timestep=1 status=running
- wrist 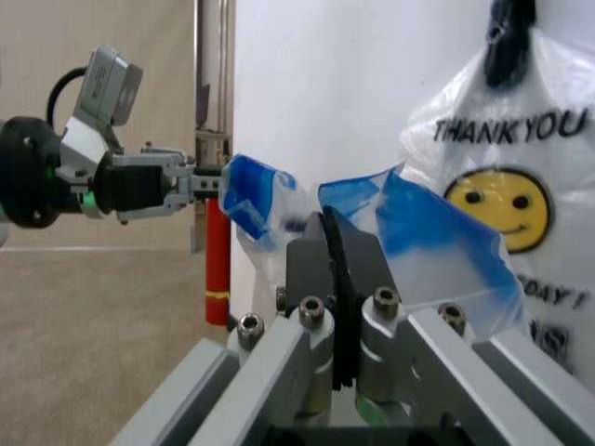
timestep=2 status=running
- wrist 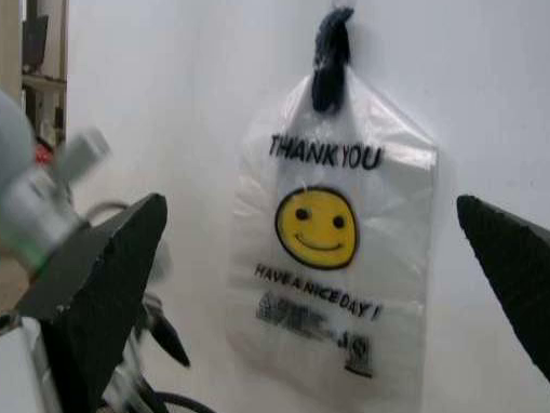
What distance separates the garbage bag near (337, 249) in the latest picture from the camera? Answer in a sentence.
In camera coordinates, the garbage bag near (337, 249) in the latest picture has a depth of 48.2 centimeters.
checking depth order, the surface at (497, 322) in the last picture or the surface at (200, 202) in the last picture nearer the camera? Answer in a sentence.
Looking at the surface at (497, 322) in the last picture and the surface at (200, 202) in the last picture, the camera sits closer to the surface at (497, 322) in the last picture.
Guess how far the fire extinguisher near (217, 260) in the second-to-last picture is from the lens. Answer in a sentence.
The range from the camera to the fire extinguisher near (217, 260) in the second-to-last picture is 107.8 centimeters.
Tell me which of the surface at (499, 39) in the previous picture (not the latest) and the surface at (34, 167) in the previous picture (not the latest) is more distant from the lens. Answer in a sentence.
Measured from the camera, the farther of the surface at (499, 39) in the previous picture (not the latest) and the surface at (34, 167) in the previous picture (not the latest) is the surface at (499, 39) in the previous picture (not the latest).
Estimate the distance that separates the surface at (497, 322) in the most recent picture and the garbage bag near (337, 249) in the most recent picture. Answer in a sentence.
Measured in 3D, the distance from the surface at (497, 322) in the most recent picture to the garbage bag near (337, 249) in the most recent picture is 19.5 centimeters.
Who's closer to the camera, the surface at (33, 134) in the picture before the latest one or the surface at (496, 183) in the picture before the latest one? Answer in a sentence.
Between the surface at (33, 134) in the picture before the latest one and the surface at (496, 183) in the picture before the latest one, the one more in the foreground is the surface at (33, 134) in the picture before the latest one.
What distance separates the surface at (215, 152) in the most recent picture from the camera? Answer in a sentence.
The distance from the camera to the surface at (215, 152) in the most recent picture is 62.8 centimeters.
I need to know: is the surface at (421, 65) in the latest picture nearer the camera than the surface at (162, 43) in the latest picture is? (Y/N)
Y
